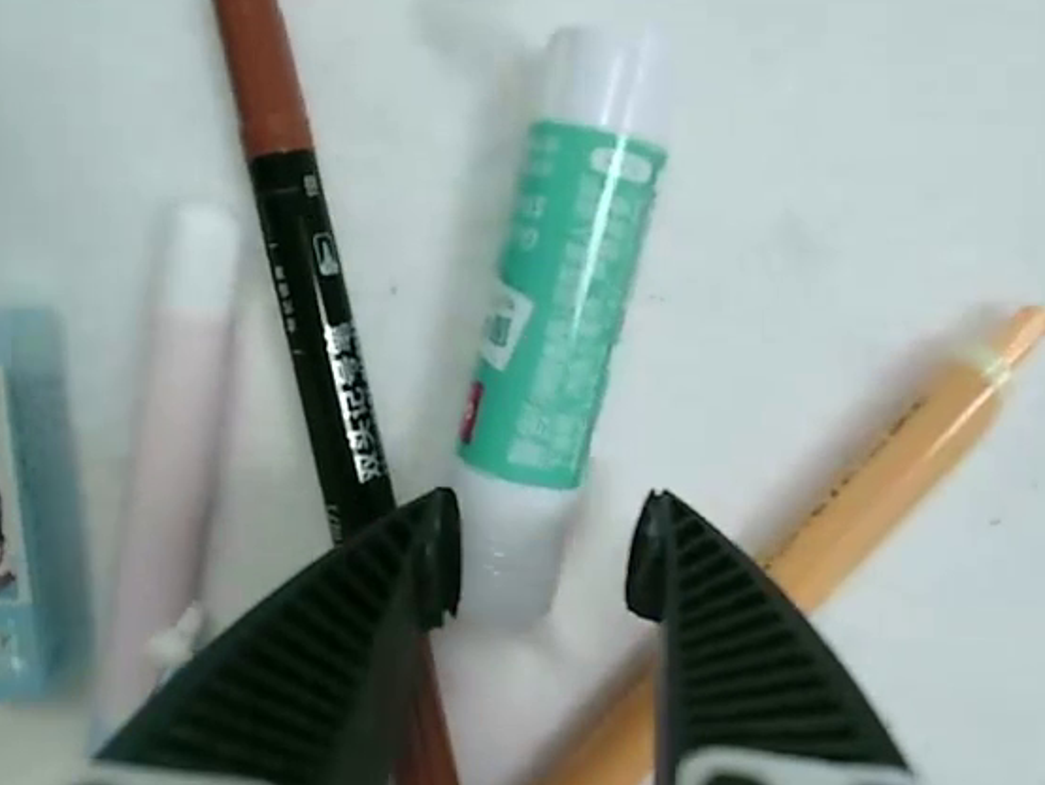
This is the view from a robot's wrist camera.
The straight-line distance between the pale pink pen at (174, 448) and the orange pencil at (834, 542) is 4.2 in.
